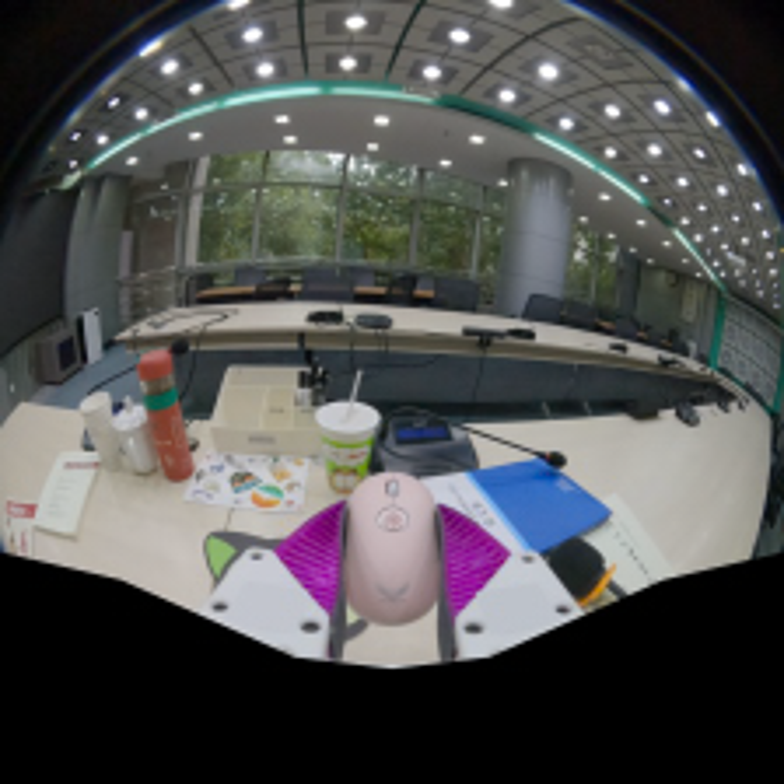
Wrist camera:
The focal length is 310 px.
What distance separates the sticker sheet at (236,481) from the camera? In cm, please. approx. 45.6 cm
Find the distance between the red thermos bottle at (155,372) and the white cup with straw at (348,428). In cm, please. approx. 30.6 cm
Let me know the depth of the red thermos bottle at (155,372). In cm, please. approx. 35.0 cm
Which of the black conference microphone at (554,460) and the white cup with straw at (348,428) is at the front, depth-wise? the white cup with straw
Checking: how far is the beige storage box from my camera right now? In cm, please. approx. 54.4 cm
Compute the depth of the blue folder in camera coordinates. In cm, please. approx. 43.6 cm
